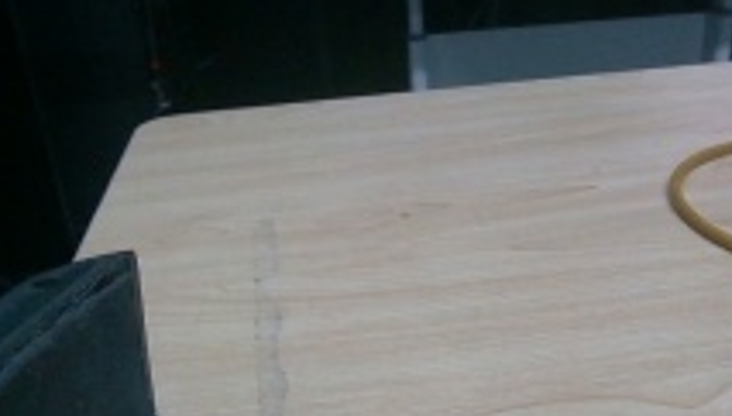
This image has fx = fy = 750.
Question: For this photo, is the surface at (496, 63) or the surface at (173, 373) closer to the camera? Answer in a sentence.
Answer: In this photo, of the surface at (496, 63) and the surface at (173, 373), the one closer to the camera is the surface at (173, 373).

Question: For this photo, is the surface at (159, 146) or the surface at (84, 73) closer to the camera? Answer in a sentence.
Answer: In this photo, of the surface at (159, 146) and the surface at (84, 73), the one closer to the camera is the surface at (159, 146).

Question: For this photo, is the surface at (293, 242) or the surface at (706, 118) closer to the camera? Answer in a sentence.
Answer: In this photo, of the surface at (293, 242) and the surface at (706, 118), the one closer to the camera is the surface at (293, 242).

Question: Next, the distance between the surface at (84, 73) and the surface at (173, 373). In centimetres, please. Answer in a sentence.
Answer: The surface at (173, 373) lies at a distance from the surface at (84, 73) of about 122.2 centimeters.

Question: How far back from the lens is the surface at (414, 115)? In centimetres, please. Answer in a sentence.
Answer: From the lens, the surface at (414, 115) is about 48.4 centimeters away.

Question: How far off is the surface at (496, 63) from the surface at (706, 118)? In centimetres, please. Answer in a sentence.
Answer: The actual distance between the surface at (706, 118) and the surface at (496, 63) is close to 142.5 centimeters.

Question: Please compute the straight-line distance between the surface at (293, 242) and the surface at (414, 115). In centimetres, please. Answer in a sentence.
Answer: The 3D distance between the surface at (293, 242) and the surface at (414, 115) comes to 18.5 centimeters.

